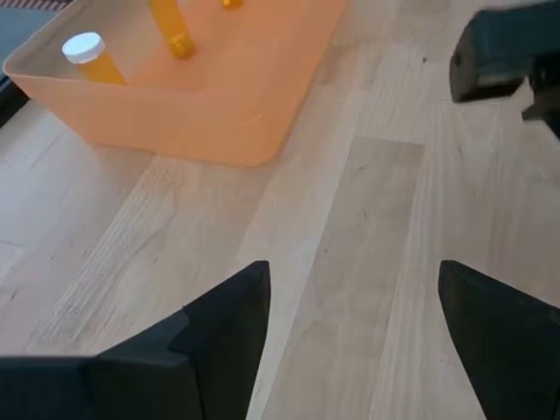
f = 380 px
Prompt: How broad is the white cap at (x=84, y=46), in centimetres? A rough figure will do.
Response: around 3 centimetres

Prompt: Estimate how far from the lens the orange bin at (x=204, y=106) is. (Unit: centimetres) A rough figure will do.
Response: around 21 centimetres

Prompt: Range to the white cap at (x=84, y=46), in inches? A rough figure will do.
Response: around 10 inches

